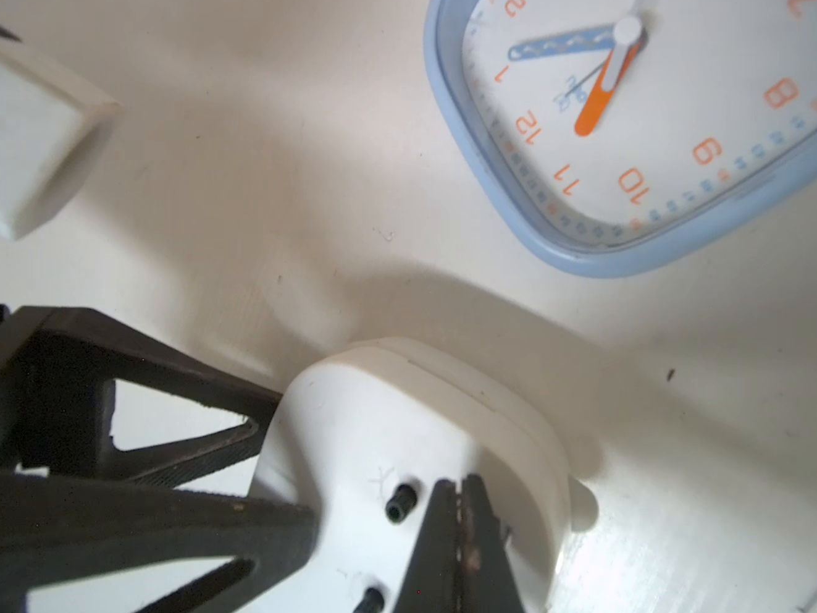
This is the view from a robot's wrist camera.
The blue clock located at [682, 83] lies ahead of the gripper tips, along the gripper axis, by 4.0 cm.
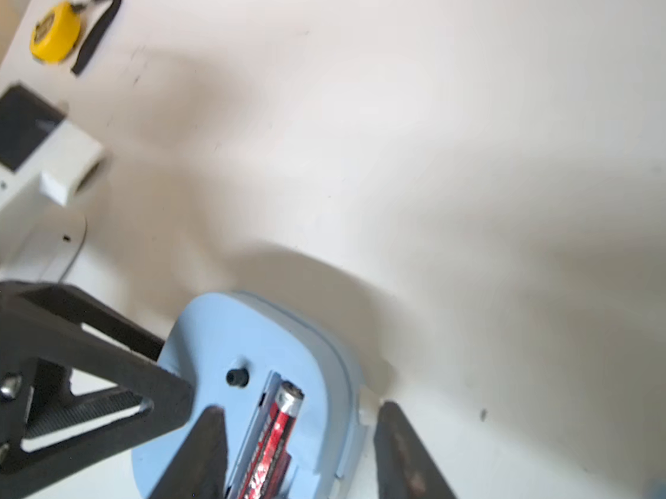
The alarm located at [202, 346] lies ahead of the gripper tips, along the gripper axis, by 6.5 cm.
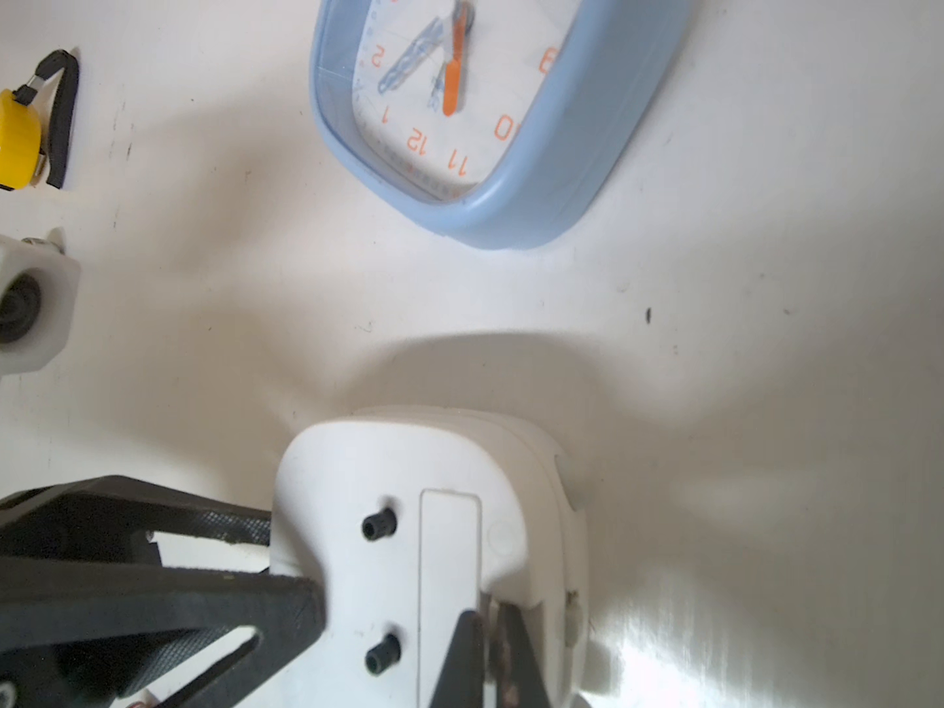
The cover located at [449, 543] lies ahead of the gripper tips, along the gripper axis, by 1.4 cm.
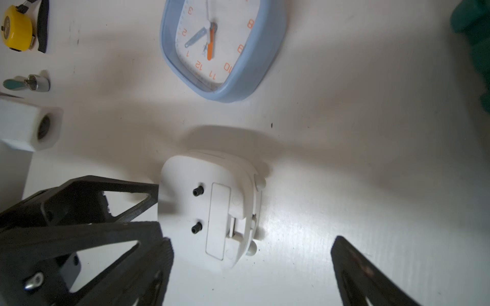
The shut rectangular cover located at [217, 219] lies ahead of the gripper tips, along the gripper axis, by 3.9 cm.
